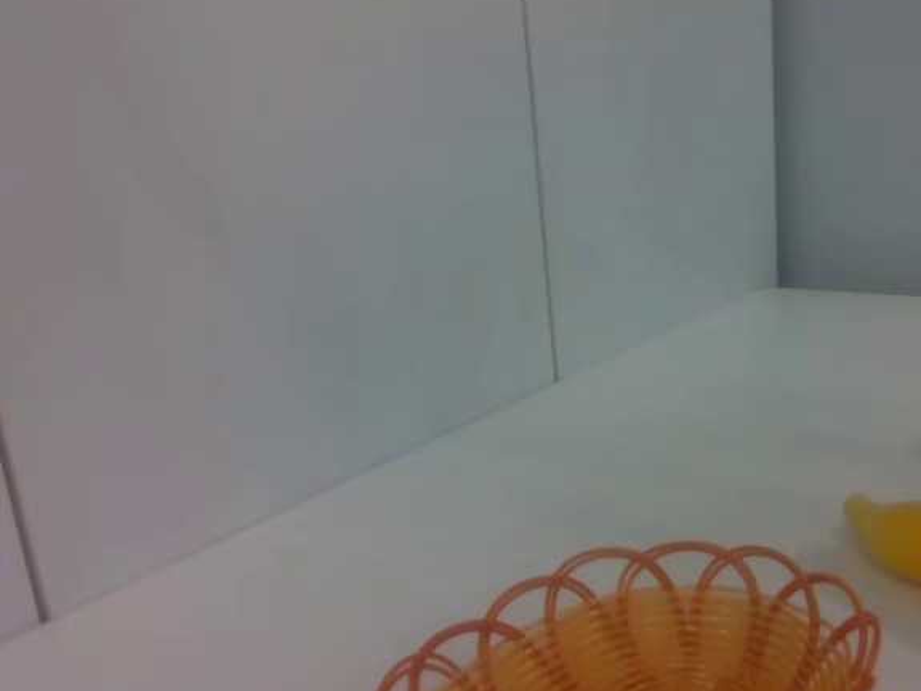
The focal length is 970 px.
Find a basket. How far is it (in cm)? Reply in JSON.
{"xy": [660, 656], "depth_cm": 34.5}
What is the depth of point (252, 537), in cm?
51.7
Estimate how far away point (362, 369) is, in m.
0.572
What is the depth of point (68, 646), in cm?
42.9
